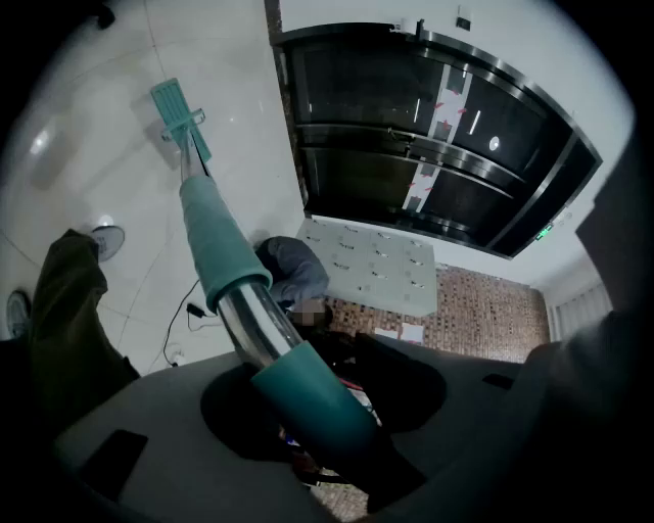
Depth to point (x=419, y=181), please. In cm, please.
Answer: Its depth is about 137.9cm.
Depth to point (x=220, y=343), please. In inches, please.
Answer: I'd say 33.5in.
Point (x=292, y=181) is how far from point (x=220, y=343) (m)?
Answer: 1.571m
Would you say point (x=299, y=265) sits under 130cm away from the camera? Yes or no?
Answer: yes
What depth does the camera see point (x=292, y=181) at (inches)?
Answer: Somewhere near 58.2in.
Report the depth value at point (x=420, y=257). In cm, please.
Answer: It's about 169.3cm away.
